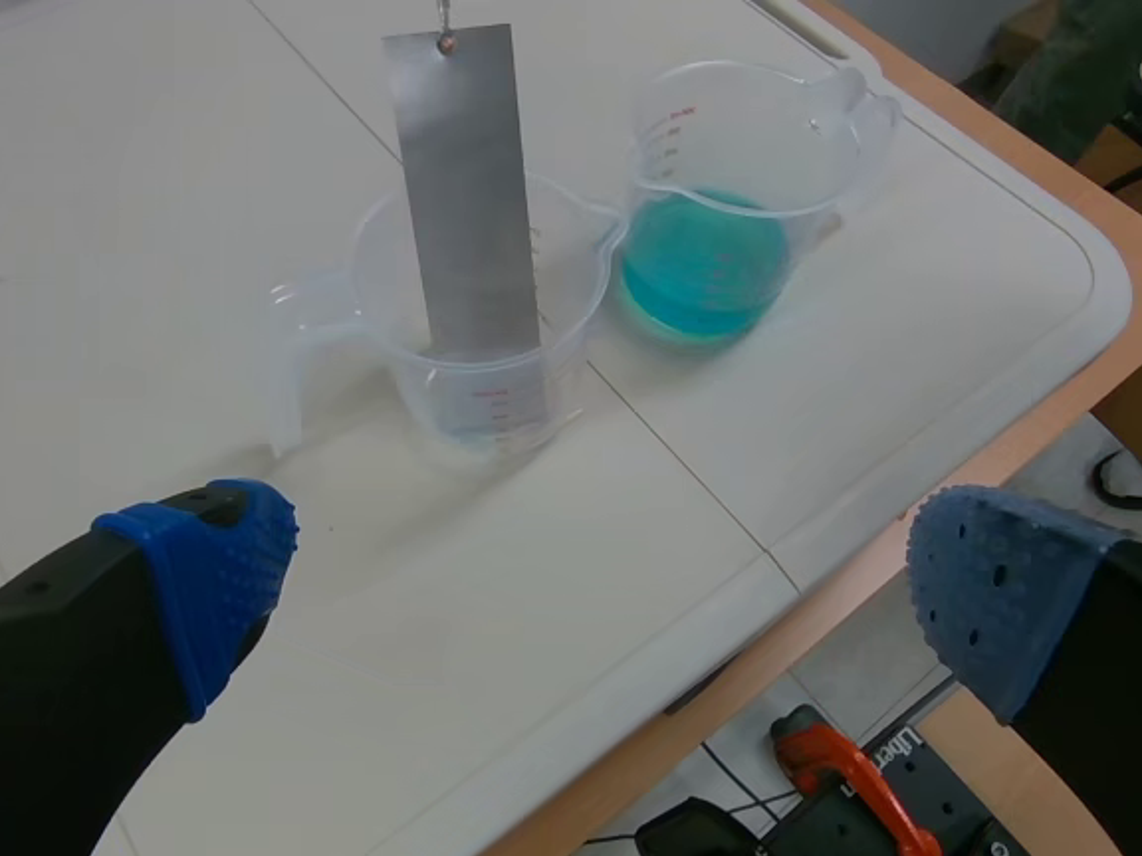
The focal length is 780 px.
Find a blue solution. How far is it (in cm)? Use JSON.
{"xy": [706, 268], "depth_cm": 33.1}
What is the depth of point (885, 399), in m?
0.356
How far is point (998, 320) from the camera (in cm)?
37.9
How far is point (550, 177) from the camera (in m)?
0.410
